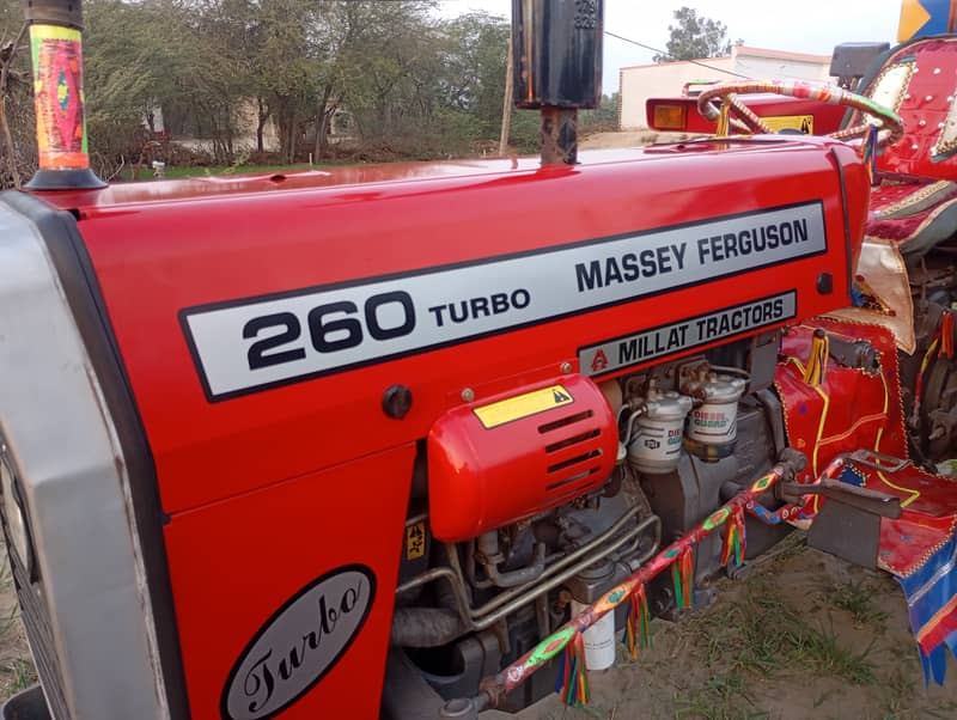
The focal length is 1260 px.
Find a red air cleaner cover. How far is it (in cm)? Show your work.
Position in the image: (517, 456)
Edge pixels: (428, 496), (610, 410)
Apparent size = sqrt((610 - 428)^2 + (496 - 410)^2) = 201 px
Real size: about 27.9 cm
Distance = focal length * real size / apparent size = 1260 * 27.9 / 201 = 174.9 cm
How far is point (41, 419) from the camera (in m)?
1.427
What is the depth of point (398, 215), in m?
1.718
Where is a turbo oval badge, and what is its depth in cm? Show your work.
Position in the image: (299, 644)
Edge pixels: (227, 719), (370, 569)
Apparent size = sqrt((370 - 227)^2 + (719 - 569)^2) = 207 px
Real size: about 27.3 cm
Distance = focal length * real size / apparent size = 1260 * 27.3 / 207 = 166.2 cm
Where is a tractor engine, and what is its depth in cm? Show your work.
Position in the image: (571, 508)
Edge pixels: (391, 641), (775, 358)
Apparent size = sqrt((775 - 391)^2 + (641 - 358)^2) = 477 px
Real size: about 75.3 cm
Distance = focal length * real size / apparent size = 1260 * 75.3 / 477 = 198.9 cm
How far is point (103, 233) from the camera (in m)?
1.503
